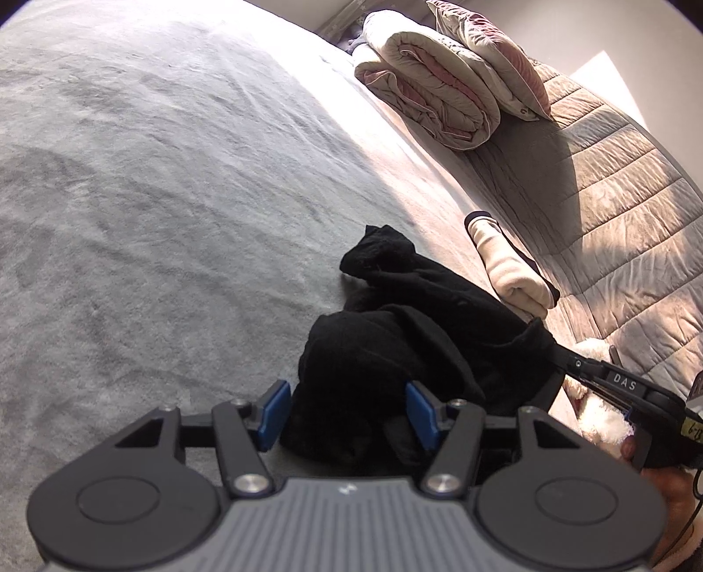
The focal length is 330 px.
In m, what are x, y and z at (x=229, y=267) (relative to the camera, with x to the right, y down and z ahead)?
(-0.068, -0.025, 0.182)

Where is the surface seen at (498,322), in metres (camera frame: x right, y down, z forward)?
(0.103, 0.008, 0.205)

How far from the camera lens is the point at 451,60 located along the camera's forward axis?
74.2 centimetres

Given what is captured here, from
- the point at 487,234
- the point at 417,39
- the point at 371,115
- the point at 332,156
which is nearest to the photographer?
the point at 332,156

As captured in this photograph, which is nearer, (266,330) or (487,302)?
(266,330)

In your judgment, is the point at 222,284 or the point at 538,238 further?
the point at 538,238

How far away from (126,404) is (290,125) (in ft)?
1.14

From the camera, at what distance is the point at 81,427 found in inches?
3.56

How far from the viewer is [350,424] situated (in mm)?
143

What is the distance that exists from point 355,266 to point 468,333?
0.09 metres

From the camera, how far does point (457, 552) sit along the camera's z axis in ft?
0.14

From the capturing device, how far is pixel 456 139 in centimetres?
94.1

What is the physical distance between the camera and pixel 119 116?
17.6 cm

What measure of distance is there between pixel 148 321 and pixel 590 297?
924 millimetres

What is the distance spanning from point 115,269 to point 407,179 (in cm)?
44.7

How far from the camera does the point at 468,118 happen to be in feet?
2.95

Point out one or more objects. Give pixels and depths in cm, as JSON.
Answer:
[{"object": "crumpled black garment", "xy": [408, 325], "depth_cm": 17.5}, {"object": "grey bed", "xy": [154, 198], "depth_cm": 16.9}]

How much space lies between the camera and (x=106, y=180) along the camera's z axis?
14.9cm
